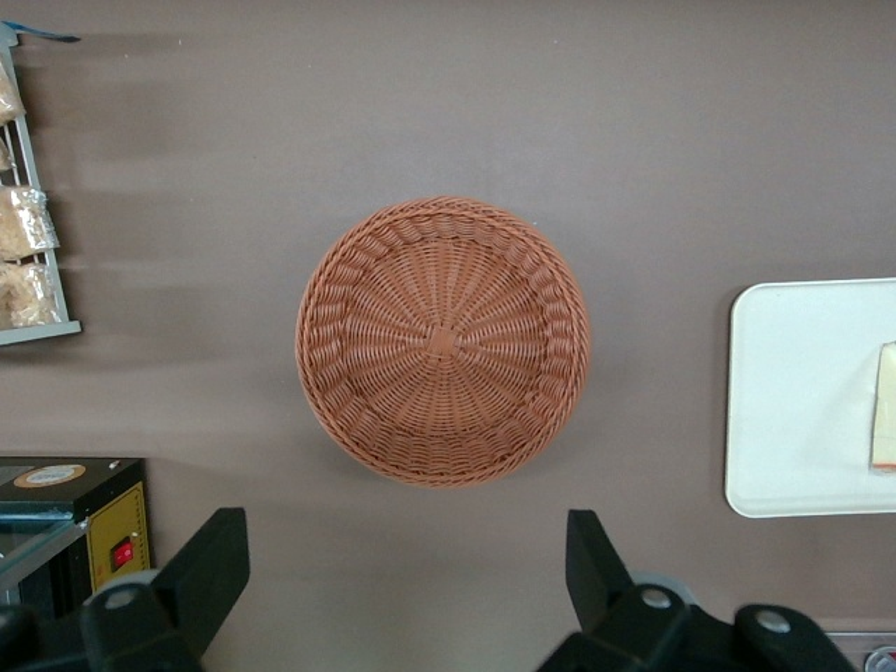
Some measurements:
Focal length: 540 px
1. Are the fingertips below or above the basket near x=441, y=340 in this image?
below
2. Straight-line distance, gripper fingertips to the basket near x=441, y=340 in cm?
approx. 42.1 cm
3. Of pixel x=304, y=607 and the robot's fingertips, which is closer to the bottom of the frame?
pixel x=304, y=607
